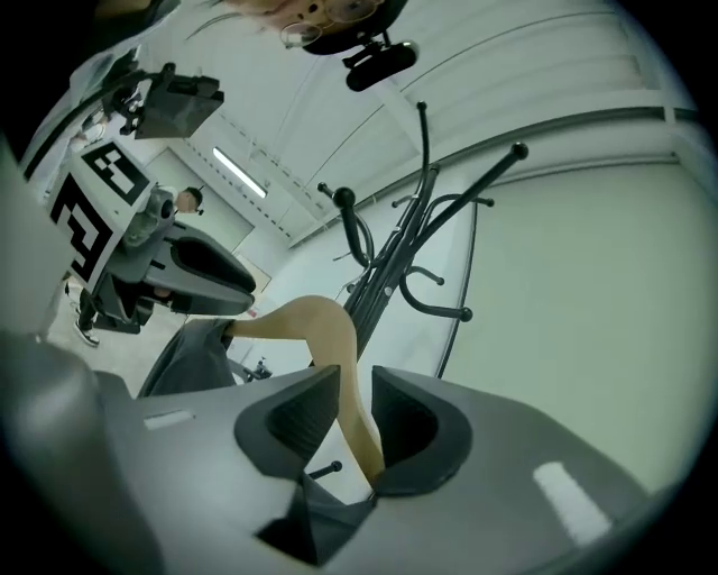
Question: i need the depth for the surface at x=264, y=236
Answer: roughly 3.878 meters

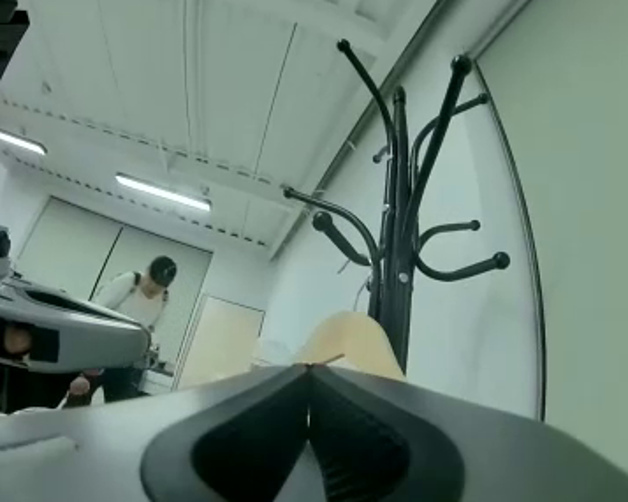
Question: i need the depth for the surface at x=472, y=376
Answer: roughly 0.494 meters

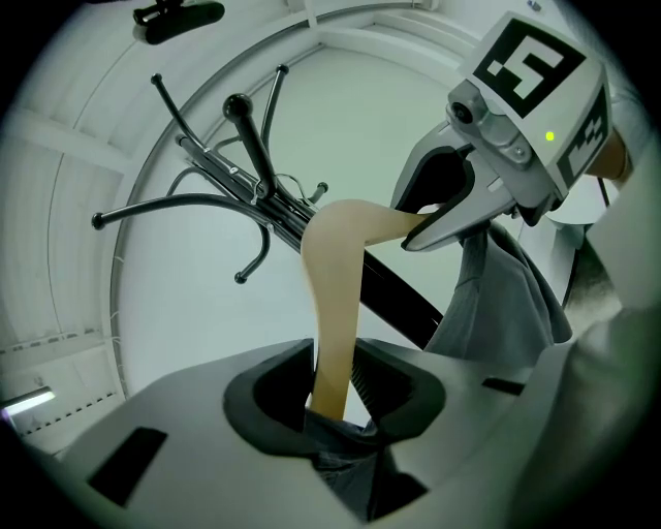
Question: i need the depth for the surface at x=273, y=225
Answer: roughly 0.183 meters

